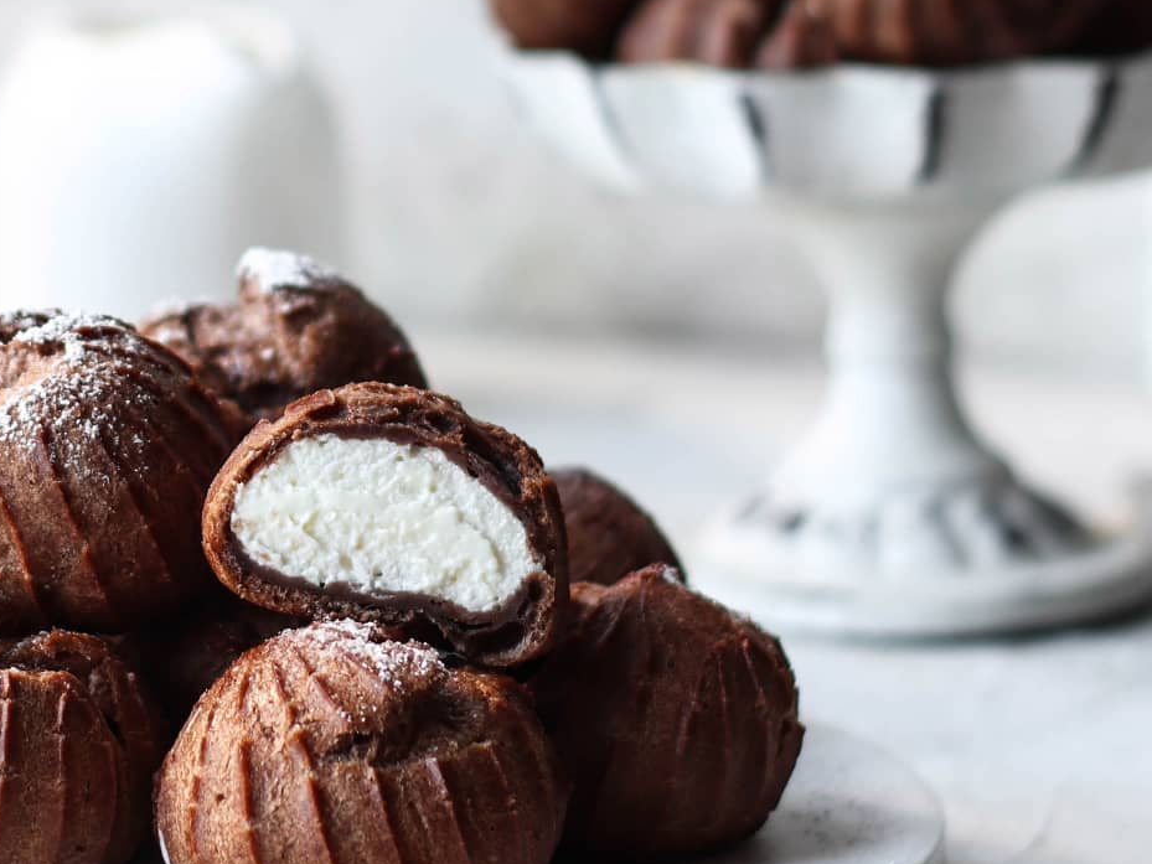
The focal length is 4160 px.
Question: depth from camera for the white vase
In m, please. Return JSON.
Answer: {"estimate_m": 1.197}

Question: depth from camera for the brown chocolate crust near column 356, row 789
In m, please. Return JSON.
Answer: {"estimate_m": 0.713}

Question: depth from camera for the spot at column 496, row 536
In m, please. Return JSON.
Answer: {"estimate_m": 0.738}

